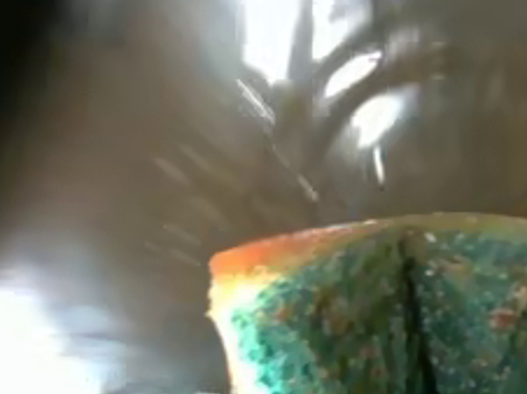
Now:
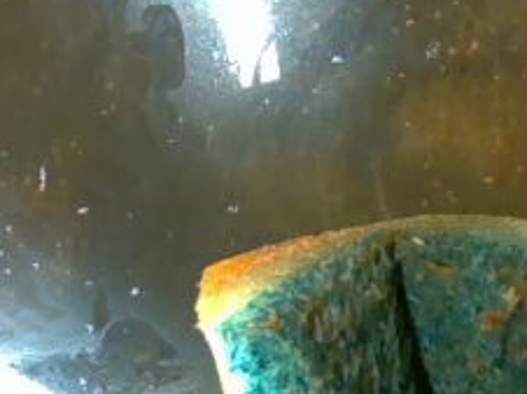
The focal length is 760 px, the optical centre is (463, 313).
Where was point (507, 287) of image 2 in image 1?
moved
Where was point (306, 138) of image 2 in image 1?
out of view
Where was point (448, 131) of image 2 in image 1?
out of view
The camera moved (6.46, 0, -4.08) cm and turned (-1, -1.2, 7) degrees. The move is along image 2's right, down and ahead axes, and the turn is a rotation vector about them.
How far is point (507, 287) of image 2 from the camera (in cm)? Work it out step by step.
Same point in image 1: it moved, so can't triangulate
Estimated depth ≈ 7.5 cm
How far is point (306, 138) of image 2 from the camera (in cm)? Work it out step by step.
Same point in image 1: out of view, so can't triangulate
Estimated depth ≈ 16.8 cm
